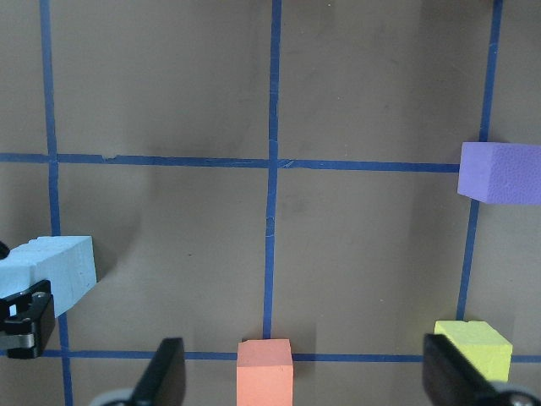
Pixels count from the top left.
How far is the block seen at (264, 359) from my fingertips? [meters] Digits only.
0.304
